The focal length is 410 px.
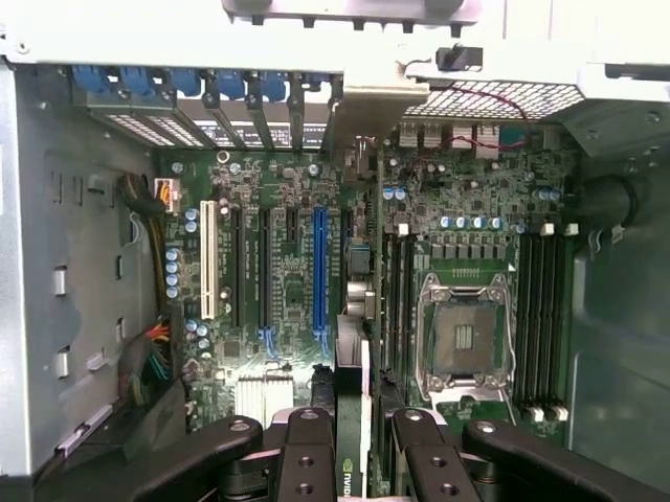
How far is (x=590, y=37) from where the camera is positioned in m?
0.34

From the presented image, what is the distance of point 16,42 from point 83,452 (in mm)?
175

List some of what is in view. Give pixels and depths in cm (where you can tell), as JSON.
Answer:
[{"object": "square metal-framed processor socket", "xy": [466, 334], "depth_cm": 32.8}, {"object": "gpu", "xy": [352, 367]}]

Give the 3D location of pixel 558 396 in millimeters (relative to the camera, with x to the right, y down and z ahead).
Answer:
(185, 117, 337)

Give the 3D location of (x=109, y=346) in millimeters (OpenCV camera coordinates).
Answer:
(-129, 52, 236)

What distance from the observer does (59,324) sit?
0.610 feet

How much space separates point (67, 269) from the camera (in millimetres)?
192

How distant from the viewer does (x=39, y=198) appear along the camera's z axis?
0.17m

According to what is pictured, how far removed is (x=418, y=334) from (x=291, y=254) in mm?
117

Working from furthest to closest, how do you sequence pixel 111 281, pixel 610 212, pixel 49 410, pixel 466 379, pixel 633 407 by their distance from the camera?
pixel 466 379
pixel 610 212
pixel 633 407
pixel 111 281
pixel 49 410

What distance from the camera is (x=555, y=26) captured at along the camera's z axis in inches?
13.34

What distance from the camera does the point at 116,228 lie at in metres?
0.24

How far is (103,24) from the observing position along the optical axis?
15.3 cm

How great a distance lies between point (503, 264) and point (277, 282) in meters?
0.18

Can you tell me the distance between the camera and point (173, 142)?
0.28 m

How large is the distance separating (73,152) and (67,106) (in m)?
0.02

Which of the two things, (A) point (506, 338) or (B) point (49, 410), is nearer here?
(B) point (49, 410)

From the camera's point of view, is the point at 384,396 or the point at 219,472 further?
the point at 384,396
